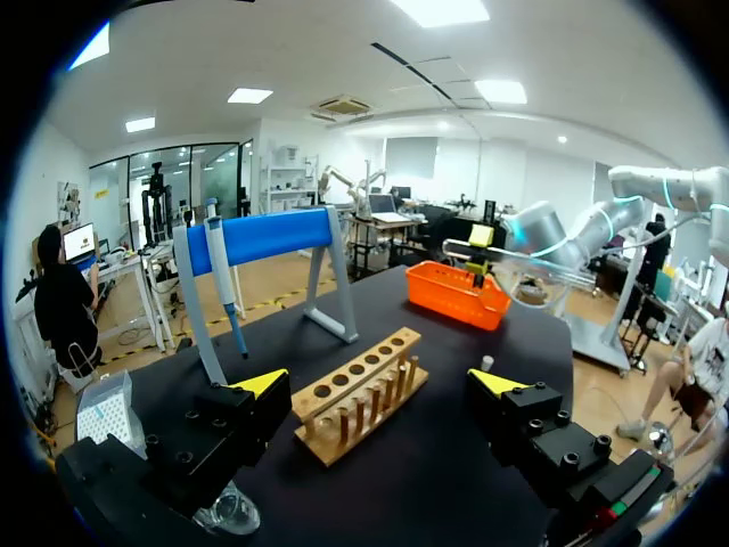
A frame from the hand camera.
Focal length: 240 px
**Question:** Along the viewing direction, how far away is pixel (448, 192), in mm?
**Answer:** 5090 mm.

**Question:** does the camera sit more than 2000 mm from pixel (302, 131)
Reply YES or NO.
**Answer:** YES.

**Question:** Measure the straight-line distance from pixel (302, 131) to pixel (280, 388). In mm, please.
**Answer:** 5465 mm.

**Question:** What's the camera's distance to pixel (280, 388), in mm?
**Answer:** 91 mm.

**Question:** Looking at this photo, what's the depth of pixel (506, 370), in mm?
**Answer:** 428 mm.

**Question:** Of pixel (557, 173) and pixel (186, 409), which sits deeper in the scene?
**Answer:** Pixel (557, 173).

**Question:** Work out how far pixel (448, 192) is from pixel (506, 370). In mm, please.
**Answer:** 5384 mm.

